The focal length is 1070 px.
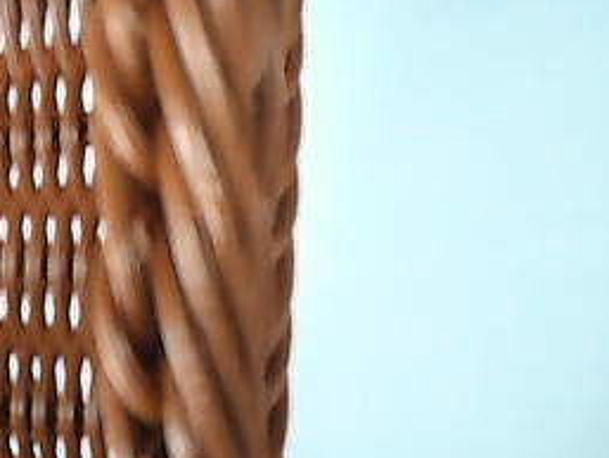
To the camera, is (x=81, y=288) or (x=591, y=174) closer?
(x=81, y=288)

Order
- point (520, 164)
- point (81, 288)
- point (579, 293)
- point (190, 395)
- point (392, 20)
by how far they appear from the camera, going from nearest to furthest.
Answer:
1. point (190, 395)
2. point (81, 288)
3. point (579, 293)
4. point (520, 164)
5. point (392, 20)

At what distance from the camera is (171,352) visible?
0.302ft

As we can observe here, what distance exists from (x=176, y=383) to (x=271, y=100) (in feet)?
0.09

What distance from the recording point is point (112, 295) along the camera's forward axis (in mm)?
95

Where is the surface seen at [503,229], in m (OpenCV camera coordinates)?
(0.059, 0.000, 0.331)

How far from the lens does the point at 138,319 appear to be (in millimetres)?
94

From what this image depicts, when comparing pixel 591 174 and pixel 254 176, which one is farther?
pixel 591 174

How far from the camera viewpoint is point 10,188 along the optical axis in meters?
0.18

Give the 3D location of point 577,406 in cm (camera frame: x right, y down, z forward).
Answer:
(7.3, 4.8, 29.6)

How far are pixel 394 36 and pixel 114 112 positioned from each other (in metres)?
0.30

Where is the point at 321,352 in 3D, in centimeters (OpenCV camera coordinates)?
(0.6, 4.0, 34.5)

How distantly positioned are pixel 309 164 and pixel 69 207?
0.21m

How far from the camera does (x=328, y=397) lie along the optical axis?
1.107 feet

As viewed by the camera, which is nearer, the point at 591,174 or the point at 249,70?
the point at 249,70

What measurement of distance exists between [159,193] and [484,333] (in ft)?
0.78

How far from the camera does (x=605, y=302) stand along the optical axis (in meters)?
0.30

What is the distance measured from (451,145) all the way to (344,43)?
67 mm

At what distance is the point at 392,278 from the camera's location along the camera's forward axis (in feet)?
1.13

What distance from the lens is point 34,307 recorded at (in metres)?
0.17

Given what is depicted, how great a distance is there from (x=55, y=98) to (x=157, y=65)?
8.4cm

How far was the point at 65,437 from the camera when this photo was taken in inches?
6.58

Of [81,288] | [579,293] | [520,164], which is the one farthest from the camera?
[520,164]
